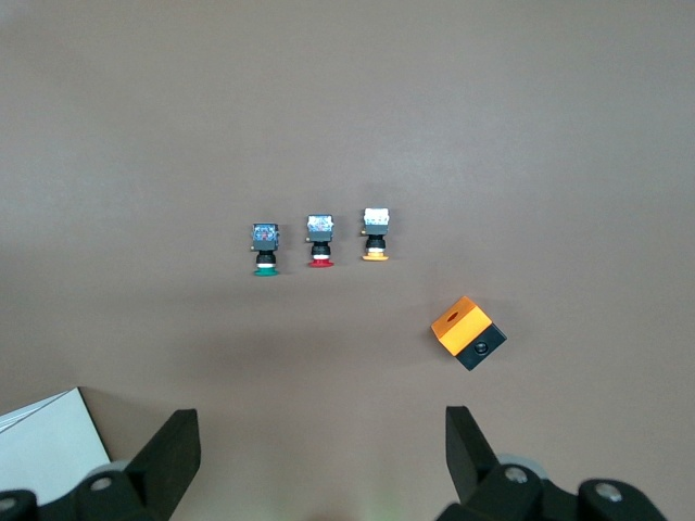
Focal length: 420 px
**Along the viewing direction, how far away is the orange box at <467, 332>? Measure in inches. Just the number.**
23.0

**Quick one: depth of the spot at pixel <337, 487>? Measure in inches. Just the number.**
27.8

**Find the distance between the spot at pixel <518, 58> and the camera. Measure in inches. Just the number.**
24.0

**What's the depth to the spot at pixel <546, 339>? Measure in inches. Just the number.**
26.0

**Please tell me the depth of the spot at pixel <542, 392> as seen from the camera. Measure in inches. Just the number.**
26.5

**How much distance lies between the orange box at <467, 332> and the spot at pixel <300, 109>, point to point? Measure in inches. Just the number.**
16.1

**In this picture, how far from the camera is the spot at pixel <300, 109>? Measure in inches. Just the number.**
24.8

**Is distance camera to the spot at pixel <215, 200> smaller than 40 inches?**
Yes

